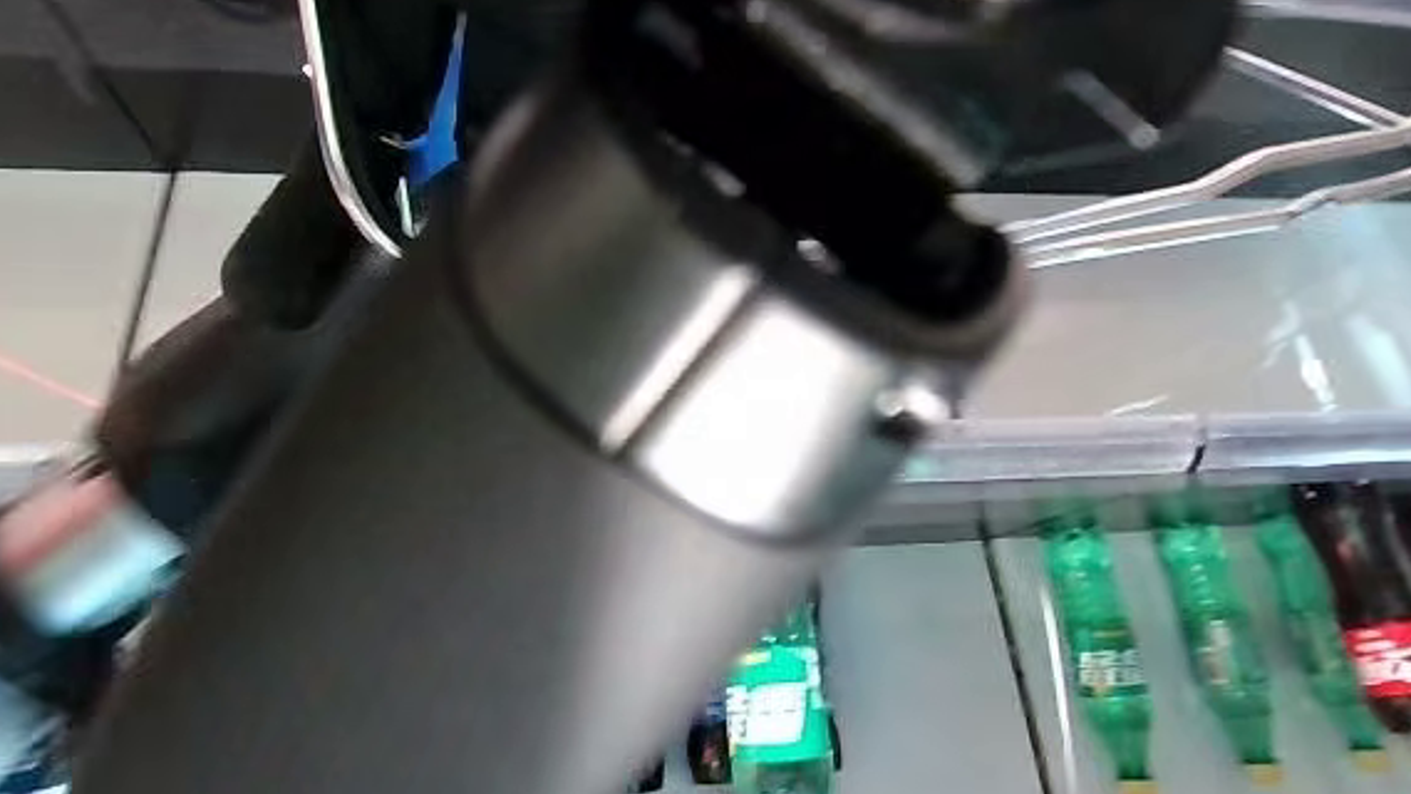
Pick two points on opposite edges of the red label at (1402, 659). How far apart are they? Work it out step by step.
Real size ≈ 4.7 cm
Opposite edges: (1399, 620), (1405, 695)
Size in pixels = √((1405 − 1399)² + (695 − 620)²) = 75 px
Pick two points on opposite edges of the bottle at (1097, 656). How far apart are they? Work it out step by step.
Real size ≈ 5.6 cm
Opposite edges: (1071, 664), (1136, 647)
Size in pixels = √((1136 − 1071)² + (664 − 647)²) = 67 px
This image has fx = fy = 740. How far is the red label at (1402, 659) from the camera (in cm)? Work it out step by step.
Distance = focal length × real size ÷ size in pixels = 740 × 4.7 ÷ 75 = 46.4 cm
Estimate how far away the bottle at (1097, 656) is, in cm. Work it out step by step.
Distance = focal length × real size ÷ size in pixels = 740 × 5.6 ÷ 67 = 61.9 cm
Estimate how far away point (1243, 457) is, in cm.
49.9
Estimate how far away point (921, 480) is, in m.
0.46
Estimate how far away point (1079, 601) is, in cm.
67.6
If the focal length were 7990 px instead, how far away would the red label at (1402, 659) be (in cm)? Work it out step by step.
Distance = focal length × real size ÷ size in pixels = 7990 × 4.7 ÷ 75 = 500.7 cm
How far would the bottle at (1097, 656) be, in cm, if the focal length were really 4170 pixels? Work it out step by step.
Distance = focal length × real size ÷ size in pixels = 4170 × 5.6 ÷ 67 = 348.5 cm
